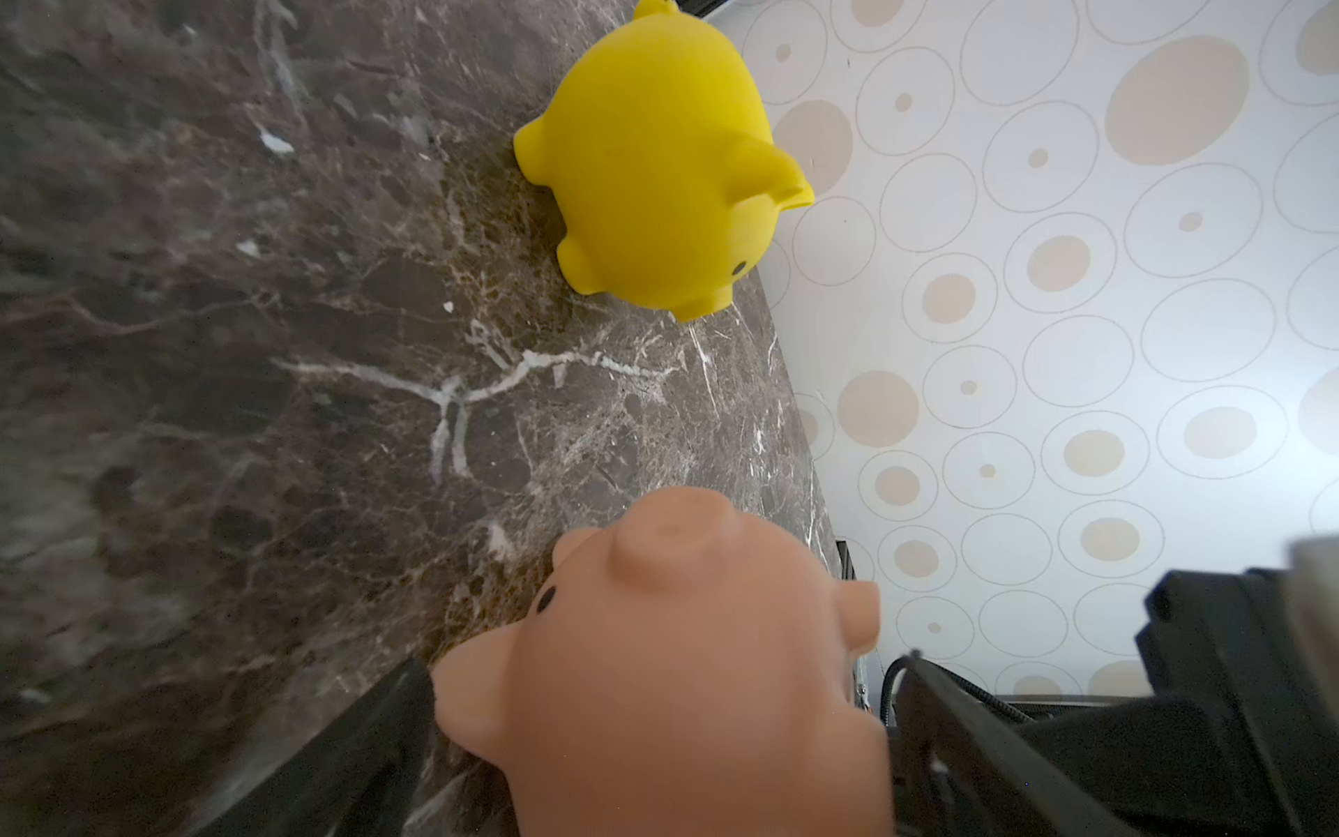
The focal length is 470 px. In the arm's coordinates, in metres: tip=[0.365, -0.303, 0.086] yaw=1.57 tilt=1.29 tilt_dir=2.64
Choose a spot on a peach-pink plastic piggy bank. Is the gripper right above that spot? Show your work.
Peach-pink plastic piggy bank: pixel (657, 710)
Going straight down, the gripper lands at: (663, 683)
Error right in the picture ≈ -0.002 m
Error up in the picture ≈ -0.004 m
Picture right, in the arm's axes = (cos(yaw), sin(yaw)) = (cos(1.57), sin(1.57)) = (0.001, 1.000)
Picture up, in the arm's axes = (-sin(yaw), cos(yaw)) = (-1.000, 0.001)
Move = error right · picture right + error up · picture up = -0.002 · (0.001, 1.000) + (-0.004) · (-1.000, 0.001) = (0.004, -0.002) m
New position = tip + move = (0.365, -0.303) + (0.004, -0.002) = (0.369, -0.305) m
Length of the move = √(0.004² + (-0.002)²) = 0.004 m
Lined up (within 0.02 m)? 0.004 < 0.02, so yes
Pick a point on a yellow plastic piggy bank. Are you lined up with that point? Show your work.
Yellow plastic piggy bank: pixel (662, 167)
Going straight down, the gripper lands at: (663, 683)
Error right in the picture ≈ 0.004 m
Error up in the picture ≈ 0.167 m
Picture right, in the arm's axes = (cos(yaw), sin(yaw)) = (cos(1.57), sin(1.57)) = (0.001, 1.000)
Picture up, in the arm's axes = (-sin(yaw), cos(yaw)) = (-1.000, 0.001)
Move = error right · picture right + error up · picture up = 0.004 · (0.001, 1.000) + 0.167 · (-1.000, 0.001) = (-0.167, 0.004) m
New position = tip + move = (0.365, -0.303) + (-0.167, 0.004) = (0.198, -0.299) m
Length of the move = √((-0.167)² + 0.004²) = 0.167 m
Lined up (within 0.02 m)? 0.167 ≥ 0.02, so no
